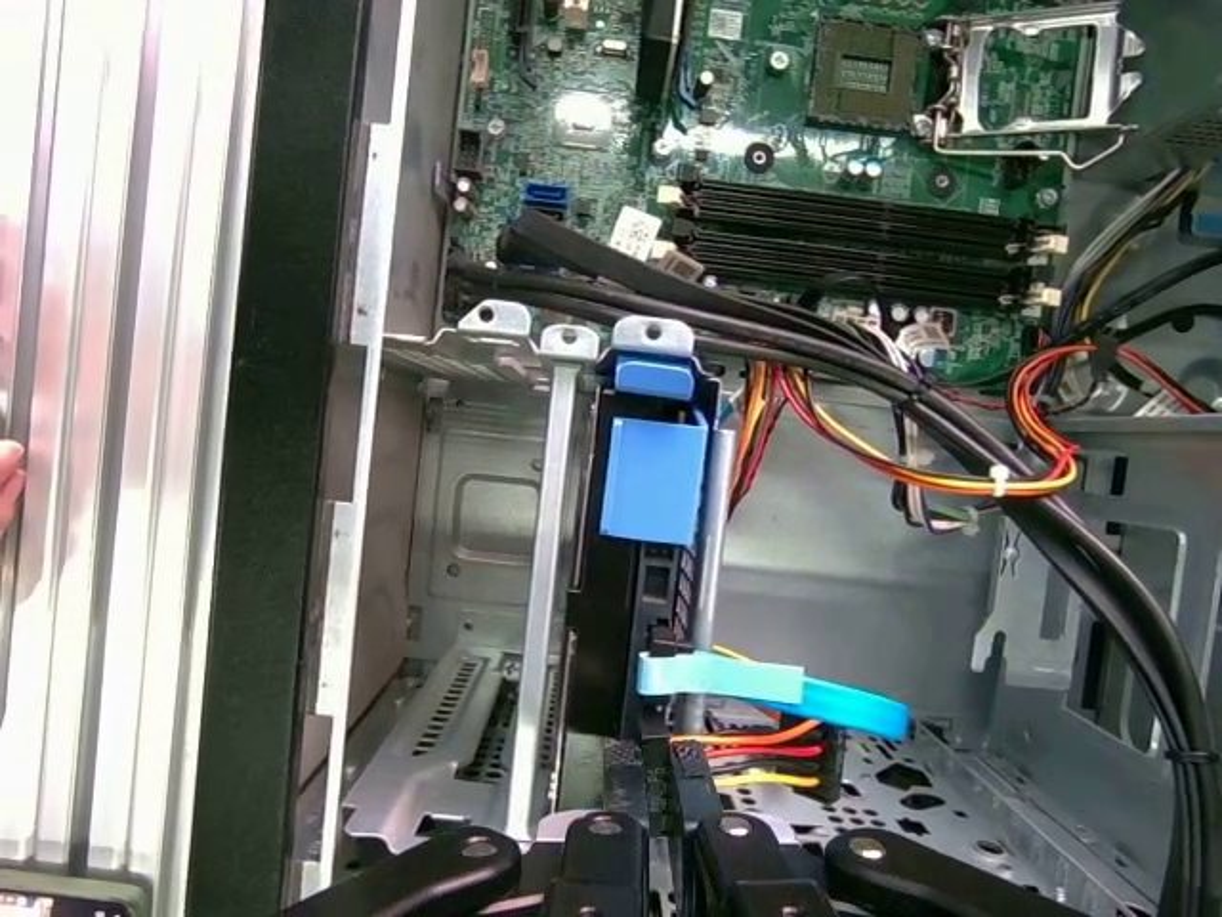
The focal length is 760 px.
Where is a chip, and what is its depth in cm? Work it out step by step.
Pixel: (863, 77)
Opposite edges: (814, 70), (914, 83)
Size in pixels = sqrt((914 - 814)**2 + (83 - 70)**2) = 101 px
Real size ~ 4.1 cm
Depth = focal length * real size / size in pixels = 760 * 4.1 / 101 = 30.9 cm
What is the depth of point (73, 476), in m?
0.316
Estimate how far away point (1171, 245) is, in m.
0.313
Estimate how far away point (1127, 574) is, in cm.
20.9
